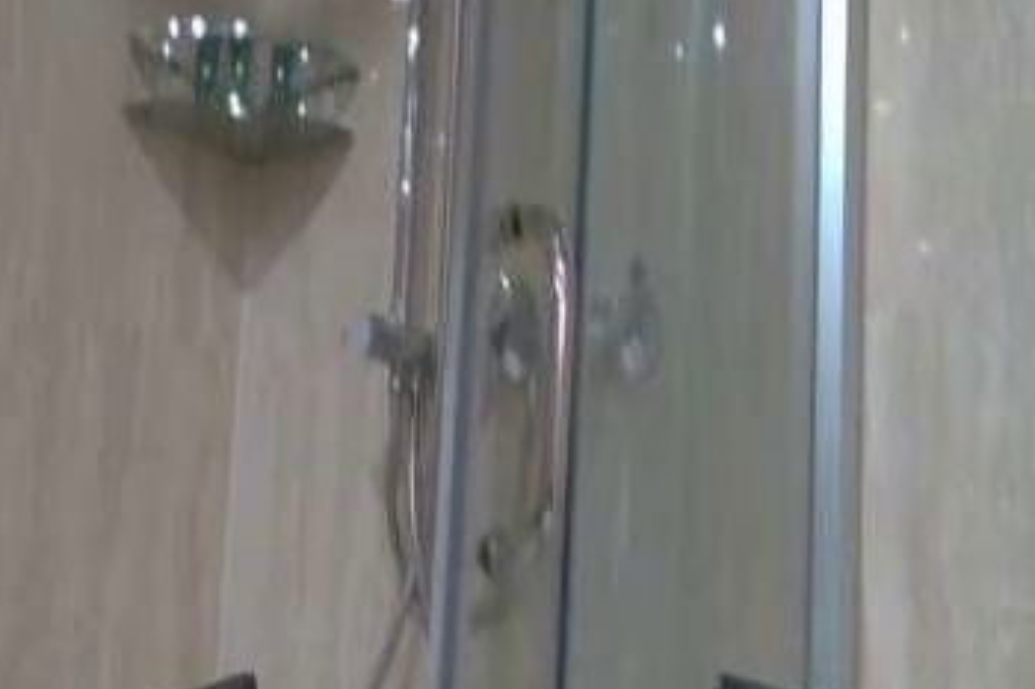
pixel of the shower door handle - (524,374)
